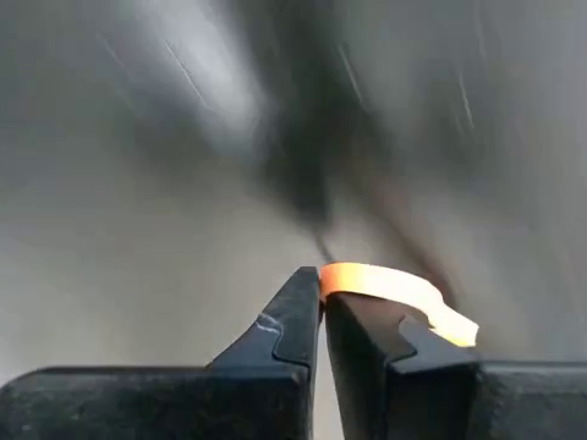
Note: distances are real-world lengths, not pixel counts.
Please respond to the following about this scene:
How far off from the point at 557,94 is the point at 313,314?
0.308ft

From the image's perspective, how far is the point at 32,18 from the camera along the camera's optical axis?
10.2 centimetres

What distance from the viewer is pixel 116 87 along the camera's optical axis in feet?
0.358

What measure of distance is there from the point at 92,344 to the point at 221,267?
0.062 metres

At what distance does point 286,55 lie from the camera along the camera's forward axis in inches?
4.19

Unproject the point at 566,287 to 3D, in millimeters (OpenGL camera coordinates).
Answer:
(95, -24, -139)

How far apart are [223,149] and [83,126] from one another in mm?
40

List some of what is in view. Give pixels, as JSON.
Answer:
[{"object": "orange band", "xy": [396, 291]}]

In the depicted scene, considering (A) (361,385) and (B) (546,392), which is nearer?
(B) (546,392)

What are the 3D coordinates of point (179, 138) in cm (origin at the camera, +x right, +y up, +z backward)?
(-3.3, 2.4, -11.5)

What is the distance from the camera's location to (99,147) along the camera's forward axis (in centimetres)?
11.6

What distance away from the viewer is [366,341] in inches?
2.66

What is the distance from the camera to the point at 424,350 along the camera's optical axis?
0.063 metres

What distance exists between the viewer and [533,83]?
0.110 m

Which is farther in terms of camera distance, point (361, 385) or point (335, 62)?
point (335, 62)

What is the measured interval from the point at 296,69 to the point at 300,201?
3.9 cm

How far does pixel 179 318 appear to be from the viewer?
144 millimetres

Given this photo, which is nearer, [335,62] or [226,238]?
[335,62]
